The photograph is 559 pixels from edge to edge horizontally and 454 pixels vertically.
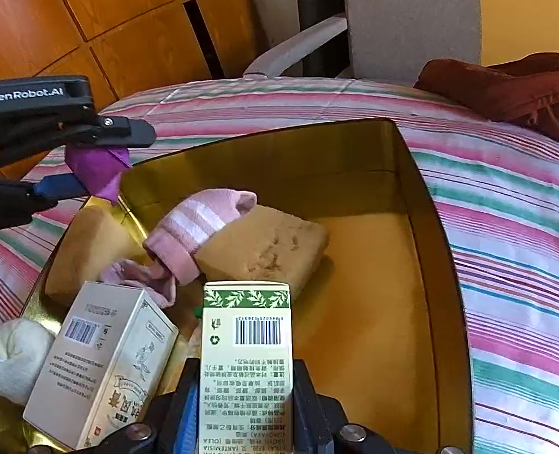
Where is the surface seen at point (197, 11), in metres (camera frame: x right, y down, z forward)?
(-0.250, -0.761, 0.965)

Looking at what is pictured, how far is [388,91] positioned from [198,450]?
42.2 cm

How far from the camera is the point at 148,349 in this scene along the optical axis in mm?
171

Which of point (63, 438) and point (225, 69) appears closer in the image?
point (63, 438)

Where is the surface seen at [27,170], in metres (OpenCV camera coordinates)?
(-0.600, -0.165, 0.644)

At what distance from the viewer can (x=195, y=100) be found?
517 mm

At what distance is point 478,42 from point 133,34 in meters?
0.927

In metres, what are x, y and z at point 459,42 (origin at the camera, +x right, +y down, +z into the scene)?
(0.465, -0.486, 0.673)

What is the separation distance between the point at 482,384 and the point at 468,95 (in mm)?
305

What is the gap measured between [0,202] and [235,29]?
1213mm

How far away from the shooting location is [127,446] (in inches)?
2.41

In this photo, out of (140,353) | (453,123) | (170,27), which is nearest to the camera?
(140,353)

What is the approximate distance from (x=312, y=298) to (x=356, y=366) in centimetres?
5.3

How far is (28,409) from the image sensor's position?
0.409ft

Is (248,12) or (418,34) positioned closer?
(418,34)

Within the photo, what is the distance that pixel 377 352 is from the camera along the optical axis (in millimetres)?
173

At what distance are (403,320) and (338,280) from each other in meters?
0.050

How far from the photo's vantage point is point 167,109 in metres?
0.525

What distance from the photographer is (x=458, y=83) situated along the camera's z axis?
1.050 ft

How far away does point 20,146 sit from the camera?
120 mm

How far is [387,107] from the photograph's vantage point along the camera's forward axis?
35.8cm

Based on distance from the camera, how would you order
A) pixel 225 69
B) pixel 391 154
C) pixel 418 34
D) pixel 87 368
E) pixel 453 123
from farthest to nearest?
pixel 225 69 → pixel 418 34 → pixel 453 123 → pixel 391 154 → pixel 87 368

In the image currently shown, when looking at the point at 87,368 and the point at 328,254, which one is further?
the point at 328,254
